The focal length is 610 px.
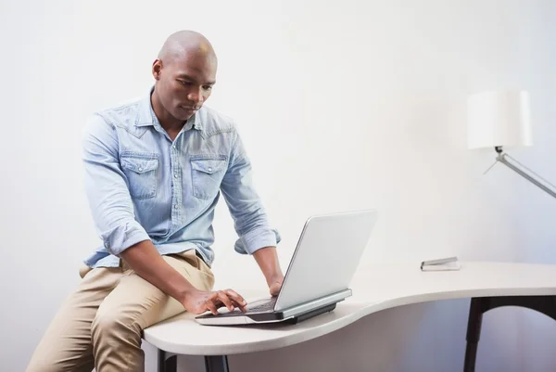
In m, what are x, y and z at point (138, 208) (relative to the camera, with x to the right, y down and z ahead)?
(-0.40, 0.06, 1.76)

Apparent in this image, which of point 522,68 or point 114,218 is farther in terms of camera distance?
point 522,68

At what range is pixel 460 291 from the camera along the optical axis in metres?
1.90

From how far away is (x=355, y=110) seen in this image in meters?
2.66

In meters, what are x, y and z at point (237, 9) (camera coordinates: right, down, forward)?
(-0.16, -0.71, 2.47)

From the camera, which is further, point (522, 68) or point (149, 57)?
point (522, 68)

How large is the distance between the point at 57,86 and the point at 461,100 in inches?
68.8

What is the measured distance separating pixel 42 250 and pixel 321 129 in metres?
1.21

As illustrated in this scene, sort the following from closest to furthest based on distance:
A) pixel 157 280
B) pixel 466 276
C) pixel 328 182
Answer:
pixel 157 280 → pixel 466 276 → pixel 328 182

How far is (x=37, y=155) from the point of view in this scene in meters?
2.21

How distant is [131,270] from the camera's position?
171 centimetres

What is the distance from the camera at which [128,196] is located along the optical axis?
162 centimetres

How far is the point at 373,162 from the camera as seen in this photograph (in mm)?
2684

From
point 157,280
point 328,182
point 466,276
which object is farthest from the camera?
point 328,182

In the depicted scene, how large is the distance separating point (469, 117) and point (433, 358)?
1.10 m

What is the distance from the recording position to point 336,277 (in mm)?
1486

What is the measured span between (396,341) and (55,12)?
196cm

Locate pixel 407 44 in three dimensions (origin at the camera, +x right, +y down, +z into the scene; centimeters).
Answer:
(58, -64, 274)

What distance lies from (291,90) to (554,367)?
181 centimetres

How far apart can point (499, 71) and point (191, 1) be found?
4.83 feet

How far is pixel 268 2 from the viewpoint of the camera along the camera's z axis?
2.52 metres

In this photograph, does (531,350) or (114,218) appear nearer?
(114,218)

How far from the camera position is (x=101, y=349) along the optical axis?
4.56ft
